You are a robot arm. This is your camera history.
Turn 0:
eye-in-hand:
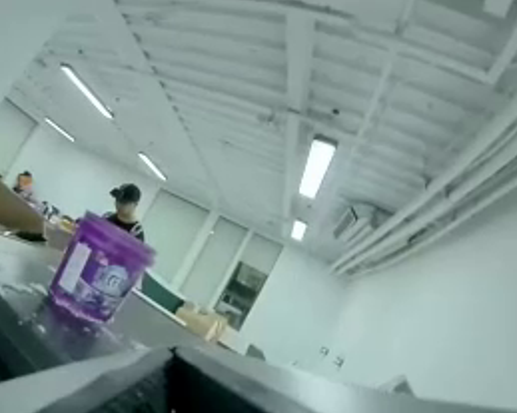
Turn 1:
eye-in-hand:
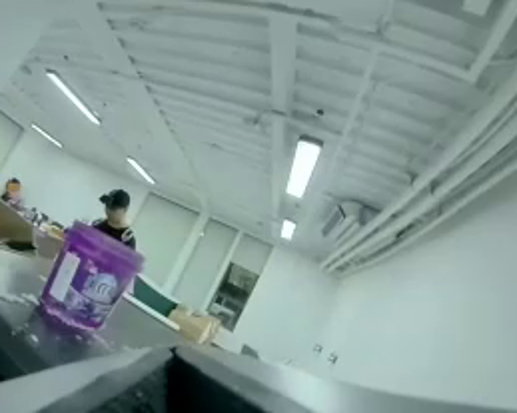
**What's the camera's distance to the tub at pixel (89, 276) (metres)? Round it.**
0.4 metres

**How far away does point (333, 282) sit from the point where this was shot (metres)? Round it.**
4.7 metres

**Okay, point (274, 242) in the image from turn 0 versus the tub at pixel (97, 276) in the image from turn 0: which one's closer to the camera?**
the tub at pixel (97, 276) in the image from turn 0

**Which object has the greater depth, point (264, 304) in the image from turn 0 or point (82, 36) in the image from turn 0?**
point (264, 304) in the image from turn 0

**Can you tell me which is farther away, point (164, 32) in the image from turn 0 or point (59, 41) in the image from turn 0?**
point (59, 41) in the image from turn 0

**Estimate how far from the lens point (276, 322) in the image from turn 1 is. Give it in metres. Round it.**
4.5 metres

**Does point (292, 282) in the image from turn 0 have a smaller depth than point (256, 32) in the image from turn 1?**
nope

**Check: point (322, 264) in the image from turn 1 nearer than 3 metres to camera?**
nope

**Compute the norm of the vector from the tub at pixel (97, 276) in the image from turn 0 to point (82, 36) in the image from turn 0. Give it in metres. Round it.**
3.4 metres

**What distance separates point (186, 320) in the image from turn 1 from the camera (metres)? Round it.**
4.5 metres

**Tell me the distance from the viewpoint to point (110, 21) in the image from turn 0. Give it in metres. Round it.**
2.2 metres

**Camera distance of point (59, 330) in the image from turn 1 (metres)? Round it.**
0.4 metres

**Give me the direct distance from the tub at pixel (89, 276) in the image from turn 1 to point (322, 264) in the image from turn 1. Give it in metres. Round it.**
4.5 metres

